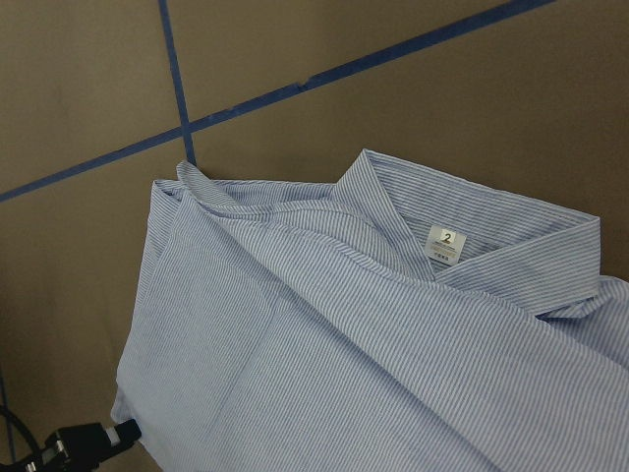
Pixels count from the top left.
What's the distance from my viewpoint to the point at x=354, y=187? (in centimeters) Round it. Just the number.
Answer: 35
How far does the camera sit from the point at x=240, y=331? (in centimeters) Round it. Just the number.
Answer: 39
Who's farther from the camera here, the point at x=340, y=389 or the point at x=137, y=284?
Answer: point at x=137, y=284
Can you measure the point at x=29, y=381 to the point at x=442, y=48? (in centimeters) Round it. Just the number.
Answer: 61
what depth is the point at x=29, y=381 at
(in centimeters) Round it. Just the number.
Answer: 57
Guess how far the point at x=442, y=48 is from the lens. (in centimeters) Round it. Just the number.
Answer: 32
